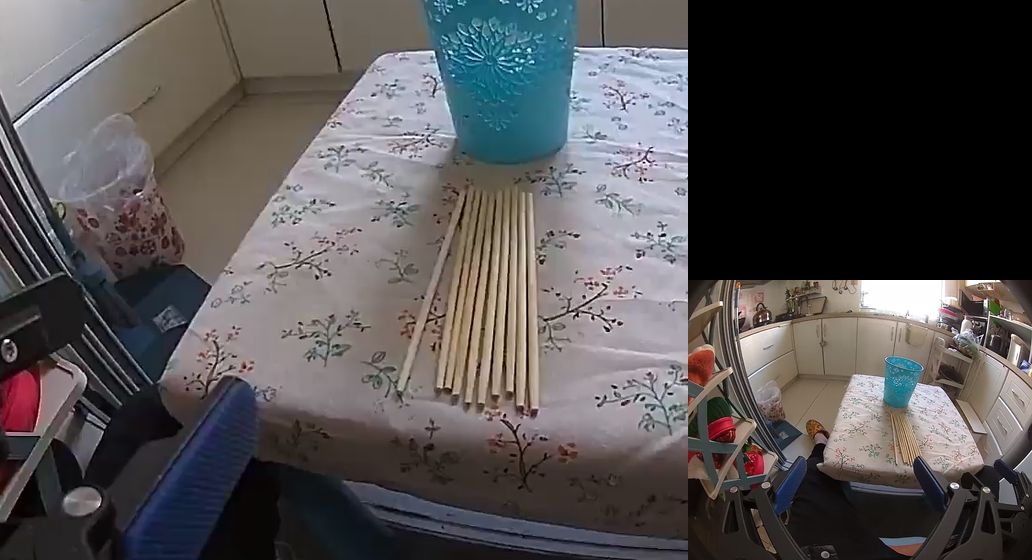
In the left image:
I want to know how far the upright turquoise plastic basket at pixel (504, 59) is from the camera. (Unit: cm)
about 37.9 centimetres

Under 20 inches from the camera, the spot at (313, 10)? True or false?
false

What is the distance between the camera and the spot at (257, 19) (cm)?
about 154.6 centimetres

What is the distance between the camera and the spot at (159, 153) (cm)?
about 149.7 centimetres

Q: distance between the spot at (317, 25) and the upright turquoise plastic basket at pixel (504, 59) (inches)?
about 49.2 inches

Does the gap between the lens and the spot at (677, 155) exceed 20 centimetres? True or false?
true

